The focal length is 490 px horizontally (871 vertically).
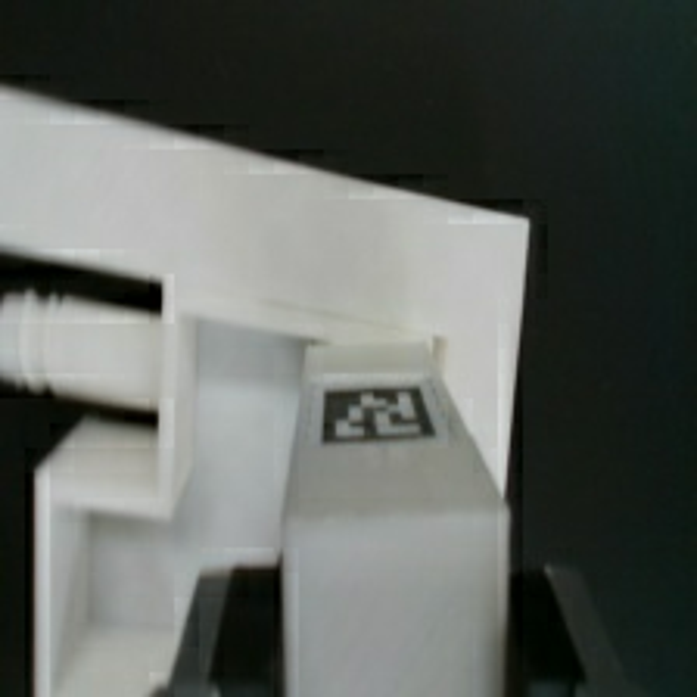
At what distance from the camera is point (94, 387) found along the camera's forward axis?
0.14m

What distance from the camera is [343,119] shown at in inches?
6.08

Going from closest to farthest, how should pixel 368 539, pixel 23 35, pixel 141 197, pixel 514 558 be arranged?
1. pixel 368 539
2. pixel 141 197
3. pixel 23 35
4. pixel 514 558

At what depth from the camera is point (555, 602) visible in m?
0.08

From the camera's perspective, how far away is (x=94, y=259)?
4.87 inches

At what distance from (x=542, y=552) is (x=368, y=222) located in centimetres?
9.9

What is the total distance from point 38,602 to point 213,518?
0.05 metres

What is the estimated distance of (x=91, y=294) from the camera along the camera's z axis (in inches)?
6.01

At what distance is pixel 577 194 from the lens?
16.3cm

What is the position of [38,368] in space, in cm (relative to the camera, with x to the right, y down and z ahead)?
(-8.8, 0.4, 13.8)

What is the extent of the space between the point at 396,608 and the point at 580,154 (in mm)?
130

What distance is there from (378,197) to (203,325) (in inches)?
2.51

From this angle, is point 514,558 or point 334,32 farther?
point 514,558

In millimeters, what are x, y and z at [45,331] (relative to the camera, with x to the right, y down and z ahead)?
(-86, -2, 137)

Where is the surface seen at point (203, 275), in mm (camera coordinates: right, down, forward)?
(-39, -10, 127)

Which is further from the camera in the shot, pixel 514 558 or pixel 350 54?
pixel 514 558

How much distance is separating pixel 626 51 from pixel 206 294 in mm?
139

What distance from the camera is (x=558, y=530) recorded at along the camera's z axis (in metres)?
0.17

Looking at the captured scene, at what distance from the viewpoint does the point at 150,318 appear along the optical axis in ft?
0.48

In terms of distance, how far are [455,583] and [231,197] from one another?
0.08 meters

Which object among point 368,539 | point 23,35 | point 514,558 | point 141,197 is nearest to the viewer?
point 368,539

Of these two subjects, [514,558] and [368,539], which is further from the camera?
[514,558]

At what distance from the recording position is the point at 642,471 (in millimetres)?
175
